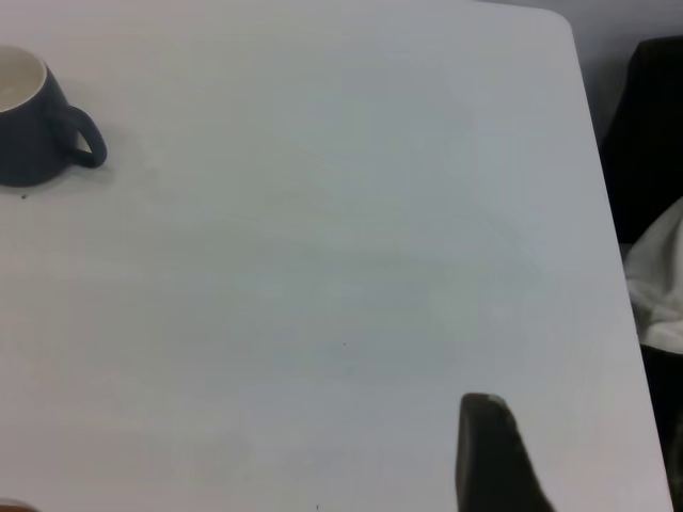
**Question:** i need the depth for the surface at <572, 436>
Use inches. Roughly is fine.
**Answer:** 19 inches, roughly.

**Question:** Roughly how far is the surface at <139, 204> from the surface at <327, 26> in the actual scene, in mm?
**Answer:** ~300 millimeters

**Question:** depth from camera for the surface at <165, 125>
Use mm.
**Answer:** That's 617 millimeters.

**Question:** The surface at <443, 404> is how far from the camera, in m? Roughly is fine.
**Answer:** Maybe 0.50 meters.

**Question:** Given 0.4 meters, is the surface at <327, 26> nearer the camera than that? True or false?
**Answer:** False.

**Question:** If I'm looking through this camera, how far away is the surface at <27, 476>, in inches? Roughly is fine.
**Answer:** About 17 inches.

